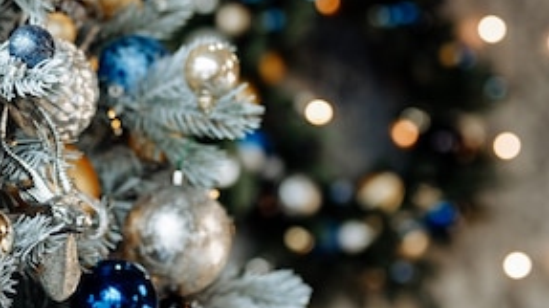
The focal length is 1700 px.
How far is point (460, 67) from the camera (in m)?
2.067
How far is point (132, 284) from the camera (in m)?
1.203
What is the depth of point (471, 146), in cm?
208.9
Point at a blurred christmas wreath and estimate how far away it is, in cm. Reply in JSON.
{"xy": [352, 90], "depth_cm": 217.6}
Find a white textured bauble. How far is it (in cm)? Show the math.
Position in the image: (180, 238)
Edge pixels: (138, 201), (220, 272)
Size in pixels = √((220 − 138)² + (272 − 201)²) = 108 px
Actual size ≈ 8.2 cm
Depth = focal length × actual size ÷ size in pixels = 1700 × 8.2 ÷ 108 = 129.1 cm
